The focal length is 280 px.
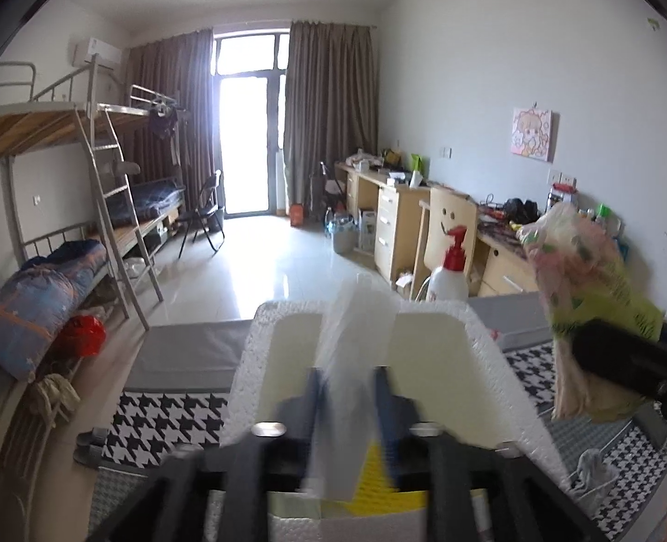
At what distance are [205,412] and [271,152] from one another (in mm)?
3678

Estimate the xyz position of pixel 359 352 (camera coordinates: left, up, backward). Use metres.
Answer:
(-0.010, -0.032, -0.111)

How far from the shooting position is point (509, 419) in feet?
0.398

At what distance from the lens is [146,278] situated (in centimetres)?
217.7

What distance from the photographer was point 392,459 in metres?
0.065

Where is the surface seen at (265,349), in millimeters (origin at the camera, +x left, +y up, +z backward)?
(43, -49, -172)

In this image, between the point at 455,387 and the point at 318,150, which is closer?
the point at 455,387

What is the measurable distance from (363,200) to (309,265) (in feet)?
2.624

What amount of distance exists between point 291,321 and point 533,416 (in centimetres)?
17.5

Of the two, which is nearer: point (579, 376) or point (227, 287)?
point (579, 376)

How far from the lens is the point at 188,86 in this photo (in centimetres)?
265.4

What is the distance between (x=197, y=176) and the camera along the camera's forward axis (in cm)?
313.6

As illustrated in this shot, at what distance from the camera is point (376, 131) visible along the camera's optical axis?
11.256 feet

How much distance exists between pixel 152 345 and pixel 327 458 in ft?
1.384

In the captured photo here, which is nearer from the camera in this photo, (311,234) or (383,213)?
(383,213)

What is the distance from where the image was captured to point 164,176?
3.054m

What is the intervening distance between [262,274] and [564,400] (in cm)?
230.4

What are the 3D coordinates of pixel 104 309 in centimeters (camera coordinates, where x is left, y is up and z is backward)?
(165.9, -21.5, -155.4)

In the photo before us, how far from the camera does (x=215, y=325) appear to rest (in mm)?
450

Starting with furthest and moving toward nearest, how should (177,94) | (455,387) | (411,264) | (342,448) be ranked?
(177,94), (411,264), (455,387), (342,448)

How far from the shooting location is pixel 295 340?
20.7 cm

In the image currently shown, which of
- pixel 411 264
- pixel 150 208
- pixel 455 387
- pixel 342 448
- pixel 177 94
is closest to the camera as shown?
pixel 342 448

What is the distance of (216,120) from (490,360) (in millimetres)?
3846
